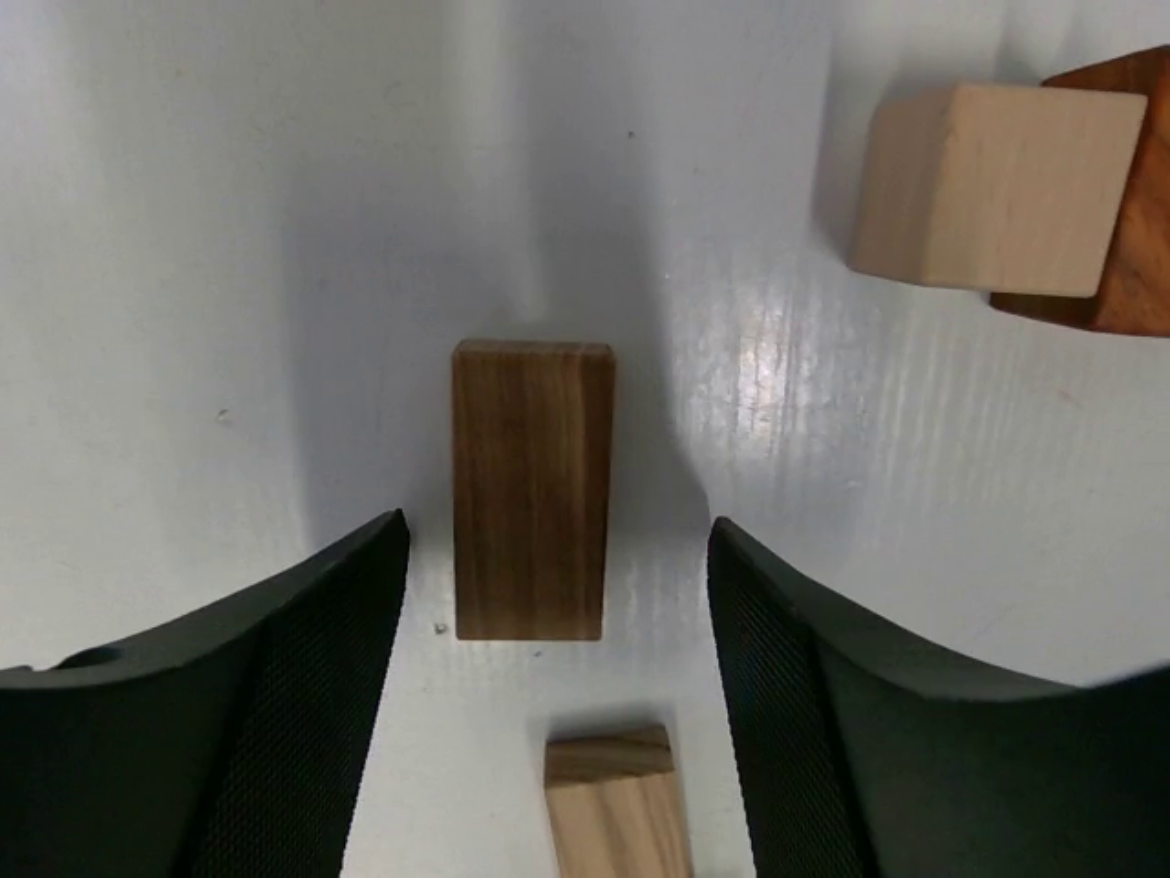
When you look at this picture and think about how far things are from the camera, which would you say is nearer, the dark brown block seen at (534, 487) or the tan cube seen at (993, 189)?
tan cube
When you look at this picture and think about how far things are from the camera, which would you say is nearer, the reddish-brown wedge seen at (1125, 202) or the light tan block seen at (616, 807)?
reddish-brown wedge
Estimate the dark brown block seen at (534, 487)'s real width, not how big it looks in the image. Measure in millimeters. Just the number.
29
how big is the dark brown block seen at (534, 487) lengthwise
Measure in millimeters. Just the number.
60
